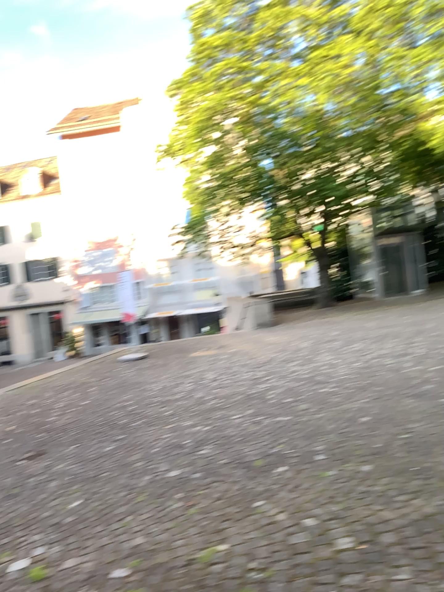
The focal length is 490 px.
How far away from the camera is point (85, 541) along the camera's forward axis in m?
2.95

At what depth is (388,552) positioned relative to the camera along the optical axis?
2.33 meters

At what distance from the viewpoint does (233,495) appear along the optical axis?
10.8 feet

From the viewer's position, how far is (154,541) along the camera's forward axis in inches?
111

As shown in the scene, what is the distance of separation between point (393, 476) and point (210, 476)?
1308 mm

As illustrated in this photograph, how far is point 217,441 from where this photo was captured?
4.53 metres

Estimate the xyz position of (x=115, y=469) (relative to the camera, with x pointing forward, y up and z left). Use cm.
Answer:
(424, -155, 91)

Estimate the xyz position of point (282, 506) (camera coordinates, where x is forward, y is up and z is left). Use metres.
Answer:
(2.99, -1.32, -0.37)

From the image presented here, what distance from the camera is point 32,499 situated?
382 cm

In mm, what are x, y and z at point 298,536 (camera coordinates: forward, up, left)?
(2602, -1308, -410)

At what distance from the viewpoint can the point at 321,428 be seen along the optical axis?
4.33 m

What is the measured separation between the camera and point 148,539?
2.85 meters

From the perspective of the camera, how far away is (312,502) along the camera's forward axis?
2.99 meters

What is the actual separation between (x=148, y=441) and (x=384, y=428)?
2247mm
